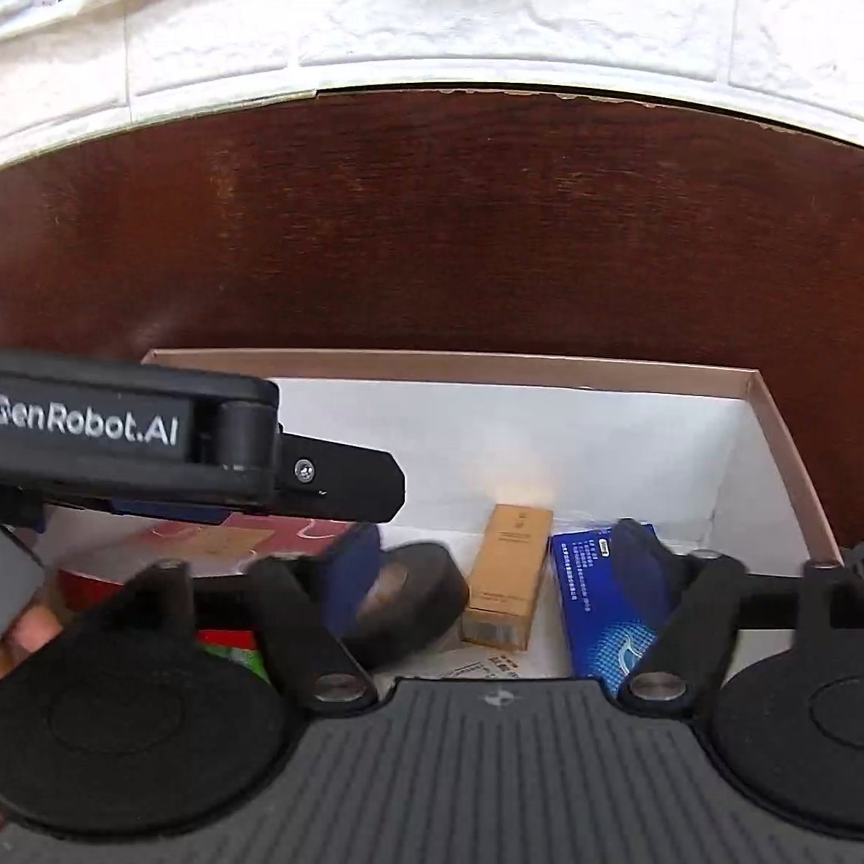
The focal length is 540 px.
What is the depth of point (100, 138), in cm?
18.9
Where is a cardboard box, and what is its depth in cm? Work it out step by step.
Position in the image: (506, 572)
Opposite edges: (472, 568), (539, 582)
Apparent size = √((539 − 472)² + (582 − 568)²) = 68 px
Real size ≈ 3.2 cm
Depth = focal length × real size / apparent size = 540 × 3.2 / 68 = 25.4 cm
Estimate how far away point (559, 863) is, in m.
0.033
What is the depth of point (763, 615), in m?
0.079
